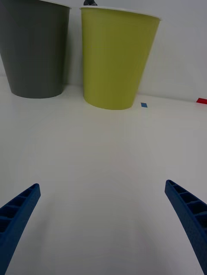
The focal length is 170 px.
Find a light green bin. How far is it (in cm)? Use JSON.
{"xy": [114, 60], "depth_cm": 40.1}
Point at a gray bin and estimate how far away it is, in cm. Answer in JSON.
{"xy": [36, 51], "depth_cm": 41.2}
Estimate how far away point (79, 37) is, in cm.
53.6
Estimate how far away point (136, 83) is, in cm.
46.7
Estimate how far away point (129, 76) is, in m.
0.435
